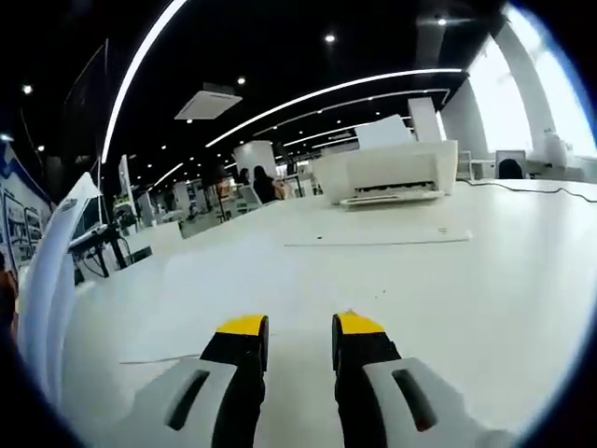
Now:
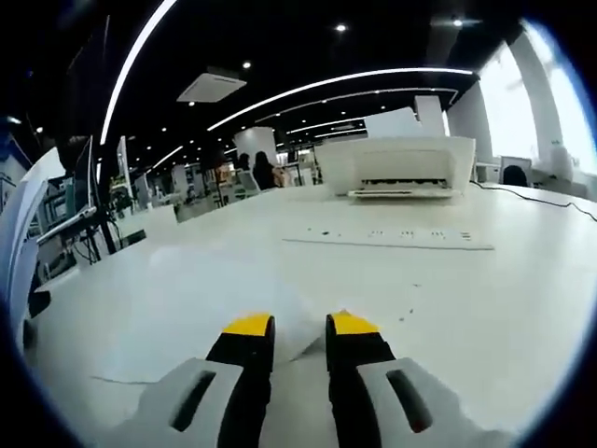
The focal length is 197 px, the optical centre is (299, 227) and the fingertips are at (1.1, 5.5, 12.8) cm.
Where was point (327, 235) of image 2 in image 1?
[326, 241]
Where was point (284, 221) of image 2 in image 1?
[286, 230]
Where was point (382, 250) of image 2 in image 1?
[377, 251]
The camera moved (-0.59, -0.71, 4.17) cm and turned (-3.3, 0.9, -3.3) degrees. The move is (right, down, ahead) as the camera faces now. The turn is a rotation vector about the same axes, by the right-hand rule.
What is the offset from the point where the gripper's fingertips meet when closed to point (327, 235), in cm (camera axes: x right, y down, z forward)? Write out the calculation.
Match in image 1: (326, 241)
Lens distortion: small
Without the rotation = (326, 241) rotated by (3.3, -0.9, 3.3) degrees = (322, 231)
Shift in x = 322 - 327 = -5 px, too small to triangulate
Depth by eye ≈ 27.4 cm
Right of the camera = (x - centre x) · depth / focal length = (327 - 299) · 27.4 / 197 = 3.9 cm
Down from the camera = (y - centre y) · depth / focal length = (235 - 227) · 27.4 / 197 = 1.1 cm
From the fingertips = (right, down, depth) - fingertips = (3.9, 1.1, 27.4) - (1.1, 5.5, 12.8) = (2.8, -4.4, 14.6) cm
Between the fingers? no
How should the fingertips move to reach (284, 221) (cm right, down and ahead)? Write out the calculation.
Match in image 1: (286, 230)
Lens distortion: small
Without the rotation = (286, 230) rotated by (3.3, -0.9, 3.3) degrees = (283, 218)
Shift in y = 218 - 221 = -3 px, too small to triangulate
Depth by eye ≈ 37.9 cm
Right of the camera = (x - centre x) · depth / focal length = (284 - 299) · 37.9 / 197 = -2.9 cm
Down from the camera = (y - centre y) · depth / focal length = (221 - 227) · 37.9 / 197 = -1.2 cm
From the fingertips = (right, down, depth) - fingertips = (-2.9, -1.2, 37.9) - (1.1, 5.5, 12.8) = (-4.0, -6.7, 25.1) cm
Between the fingers? no
